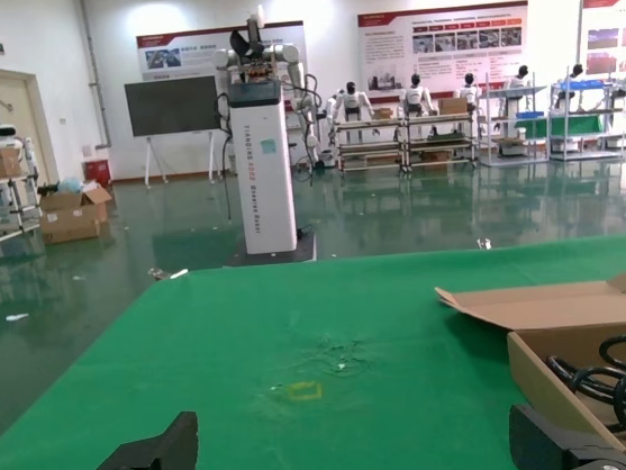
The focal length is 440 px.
Which one is farther, camera-wise: the spot at pixel [620, 336] or the spot at pixel [464, 62]? Tell me briefly.
=> The farther one is the spot at pixel [464, 62].
how far away is the spot at pixel [566, 378] from the camera in this shot
Tell me briefly.
=> About 1.5 feet from the camera.
How far is the spot at pixel [215, 162] from the spot at pixel [425, 82]? Tell me briefly.
=> Around 11.0 feet, point to point.
Need the camera-distance difference: the spot at pixel [215, 162] minus the spot at pixel [47, 371]. Tell me briefly.
=> 14.9 feet behind.
Can you tell if the spot at pixel [425, 82] is more than 42 feet away from the camera?
=> no
Say the depth of the spot at pixel [154, 11]. Tell me briefly.
=> Looks like 21.0 feet.
